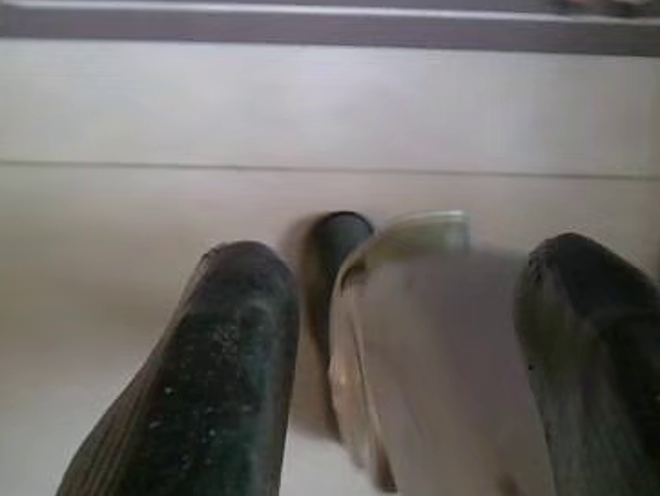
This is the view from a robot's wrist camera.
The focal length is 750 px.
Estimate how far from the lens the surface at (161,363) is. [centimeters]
6.8 centimeters
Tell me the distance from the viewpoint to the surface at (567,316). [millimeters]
80 millimeters
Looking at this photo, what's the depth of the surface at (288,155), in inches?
22.5 inches
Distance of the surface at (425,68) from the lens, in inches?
22.4 inches
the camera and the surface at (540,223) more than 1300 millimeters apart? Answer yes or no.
no
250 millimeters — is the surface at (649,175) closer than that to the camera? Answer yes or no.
no
